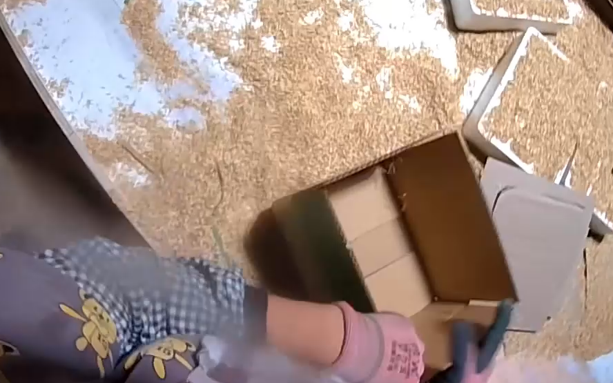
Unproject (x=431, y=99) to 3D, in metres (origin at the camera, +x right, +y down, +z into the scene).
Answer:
(0.203, -0.145, 0.653)

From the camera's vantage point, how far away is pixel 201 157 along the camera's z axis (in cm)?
59.4

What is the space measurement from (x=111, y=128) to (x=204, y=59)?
183mm

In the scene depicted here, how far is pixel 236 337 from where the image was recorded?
0.323 metres

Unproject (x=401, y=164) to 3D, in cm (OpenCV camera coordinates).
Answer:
(13.3, -3.6, 58.3)

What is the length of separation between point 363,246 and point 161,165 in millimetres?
326

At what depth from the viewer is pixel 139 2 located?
60.1 centimetres

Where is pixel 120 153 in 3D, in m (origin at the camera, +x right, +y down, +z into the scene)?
(-0.281, -0.050, 0.595)

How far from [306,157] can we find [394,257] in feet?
0.667

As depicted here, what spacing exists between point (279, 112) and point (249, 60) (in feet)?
0.316

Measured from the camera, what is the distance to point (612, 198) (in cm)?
62.0

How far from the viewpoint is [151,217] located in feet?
1.907

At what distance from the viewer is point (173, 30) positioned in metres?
0.614

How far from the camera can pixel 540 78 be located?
0.614 meters

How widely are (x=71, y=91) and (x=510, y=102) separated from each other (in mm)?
700

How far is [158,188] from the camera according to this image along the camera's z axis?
1.939ft

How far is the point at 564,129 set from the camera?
61.2cm

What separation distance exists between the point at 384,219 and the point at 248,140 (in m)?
0.233
